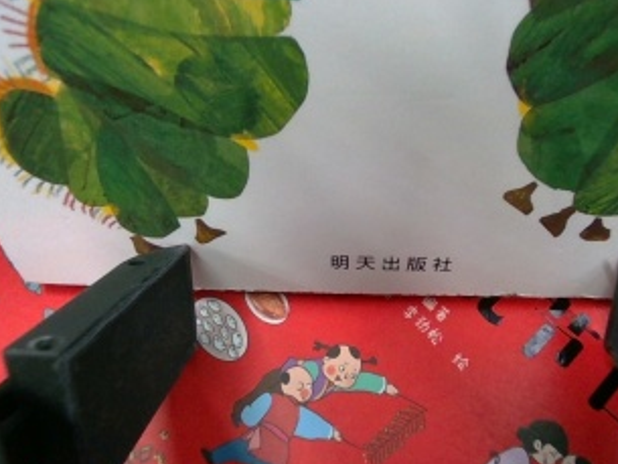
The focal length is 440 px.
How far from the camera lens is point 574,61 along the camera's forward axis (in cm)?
5.7

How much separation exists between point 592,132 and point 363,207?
3.8 cm

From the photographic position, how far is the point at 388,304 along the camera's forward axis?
99 mm

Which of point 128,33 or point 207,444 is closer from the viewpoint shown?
point 128,33

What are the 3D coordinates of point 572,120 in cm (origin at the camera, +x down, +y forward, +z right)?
(-1.7, 6.2, 4.0)

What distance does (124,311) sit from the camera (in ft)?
0.218

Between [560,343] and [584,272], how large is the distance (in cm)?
2.1

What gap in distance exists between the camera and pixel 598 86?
59 mm

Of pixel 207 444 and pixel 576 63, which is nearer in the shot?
pixel 576 63

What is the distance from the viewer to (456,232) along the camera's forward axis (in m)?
0.076

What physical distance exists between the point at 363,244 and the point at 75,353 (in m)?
0.047

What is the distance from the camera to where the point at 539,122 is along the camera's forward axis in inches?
2.49

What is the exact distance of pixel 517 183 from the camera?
0.070 metres

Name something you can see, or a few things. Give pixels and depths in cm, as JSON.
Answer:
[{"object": "white cover", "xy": [394, 140], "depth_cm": 6.8}, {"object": "red book", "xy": [333, 392], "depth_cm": 9.0}]

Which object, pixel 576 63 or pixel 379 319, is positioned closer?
pixel 576 63

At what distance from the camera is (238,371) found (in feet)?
0.310

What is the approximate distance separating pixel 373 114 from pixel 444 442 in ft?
0.207

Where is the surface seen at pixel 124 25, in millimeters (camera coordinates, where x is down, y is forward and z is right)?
(-29, 64, -26)
